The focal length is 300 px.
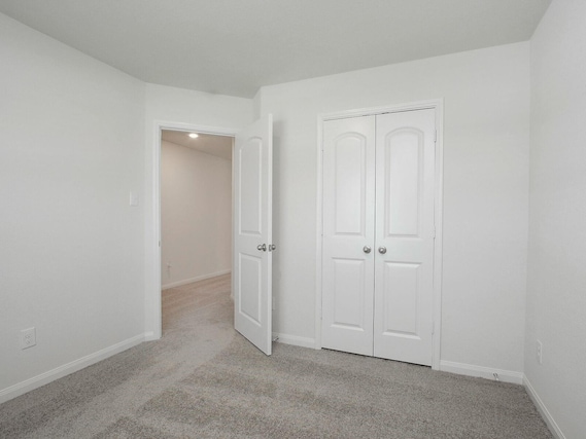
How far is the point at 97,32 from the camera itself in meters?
2.05

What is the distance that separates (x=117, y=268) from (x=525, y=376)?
3200mm

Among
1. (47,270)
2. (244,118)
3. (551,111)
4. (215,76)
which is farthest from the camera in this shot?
(244,118)

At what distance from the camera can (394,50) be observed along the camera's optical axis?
7.25 feet

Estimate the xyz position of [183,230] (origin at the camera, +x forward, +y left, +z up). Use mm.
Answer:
(5260, 1903, -196)

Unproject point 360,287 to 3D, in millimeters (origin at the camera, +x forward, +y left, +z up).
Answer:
(2503, -572, -569)

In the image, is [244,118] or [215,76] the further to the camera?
[244,118]

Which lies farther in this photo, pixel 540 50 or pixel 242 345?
pixel 242 345

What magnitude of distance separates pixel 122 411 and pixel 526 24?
341cm

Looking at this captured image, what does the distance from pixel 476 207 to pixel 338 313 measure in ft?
4.48

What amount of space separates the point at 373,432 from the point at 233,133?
8.85 ft

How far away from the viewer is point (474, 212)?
2159 mm

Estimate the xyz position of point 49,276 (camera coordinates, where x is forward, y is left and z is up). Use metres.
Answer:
(2.13, 1.71, -0.40)

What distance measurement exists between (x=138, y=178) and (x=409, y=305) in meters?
2.59

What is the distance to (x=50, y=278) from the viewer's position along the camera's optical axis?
214 cm

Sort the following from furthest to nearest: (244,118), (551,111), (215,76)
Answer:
(244,118) > (215,76) > (551,111)

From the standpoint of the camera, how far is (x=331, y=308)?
2604 mm

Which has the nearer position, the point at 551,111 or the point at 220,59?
the point at 551,111

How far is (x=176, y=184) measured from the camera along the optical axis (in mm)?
5139

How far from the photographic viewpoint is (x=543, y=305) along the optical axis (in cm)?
175

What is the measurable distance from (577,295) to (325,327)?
1.72 metres

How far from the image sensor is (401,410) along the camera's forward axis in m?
1.77

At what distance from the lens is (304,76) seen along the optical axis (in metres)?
2.63
